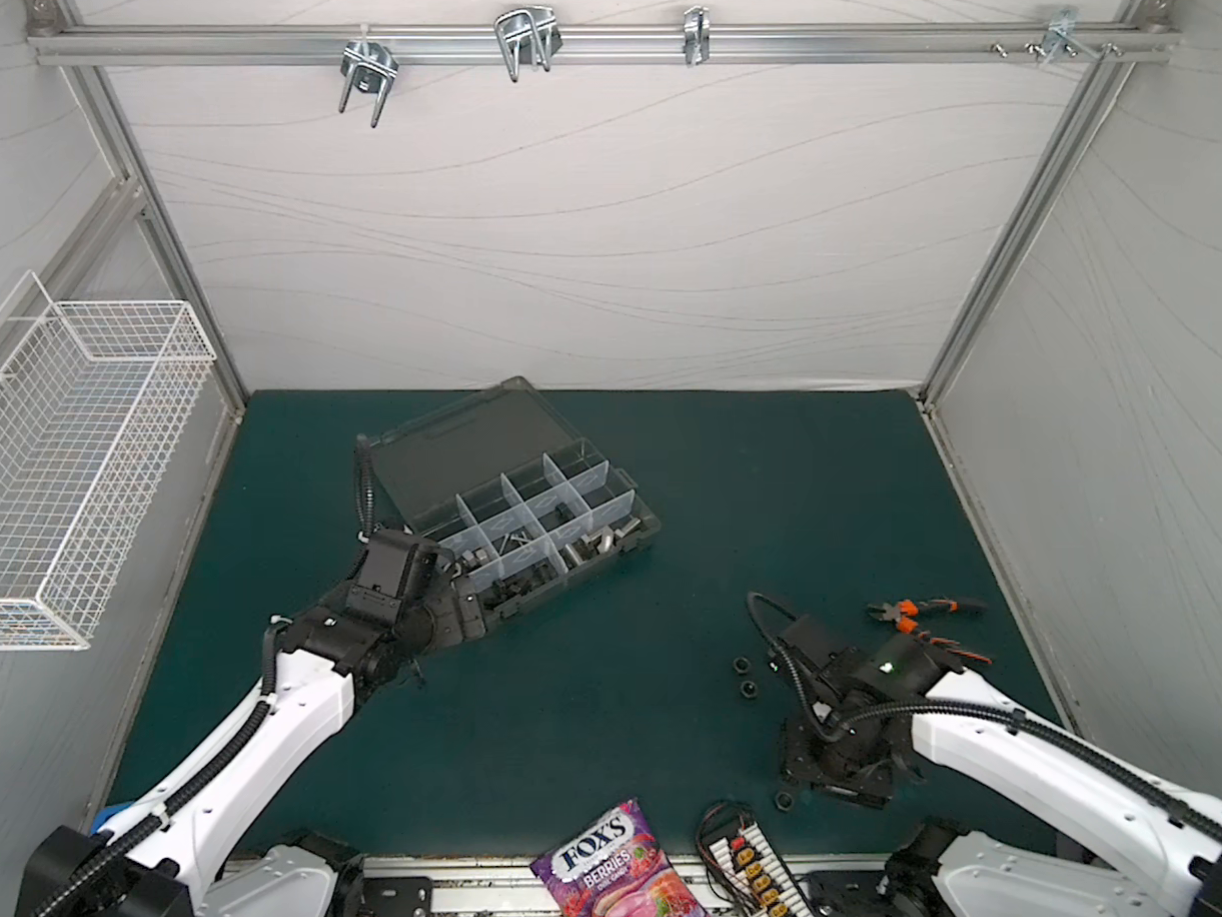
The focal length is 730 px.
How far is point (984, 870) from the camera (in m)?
0.61
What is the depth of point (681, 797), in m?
0.83
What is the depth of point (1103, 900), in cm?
51.9
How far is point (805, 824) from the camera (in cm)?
82.2
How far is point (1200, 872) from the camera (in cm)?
41.9
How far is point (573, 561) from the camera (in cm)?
102.3
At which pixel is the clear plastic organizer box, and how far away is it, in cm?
(512, 495), 105.5 cm
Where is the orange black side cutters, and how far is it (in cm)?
(903, 614), 96.8 cm
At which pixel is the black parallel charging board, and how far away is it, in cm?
(733, 850), 77.8 cm
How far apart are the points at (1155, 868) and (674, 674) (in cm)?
53.4
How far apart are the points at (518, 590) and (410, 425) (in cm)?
36.5
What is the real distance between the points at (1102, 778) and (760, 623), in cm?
27.6
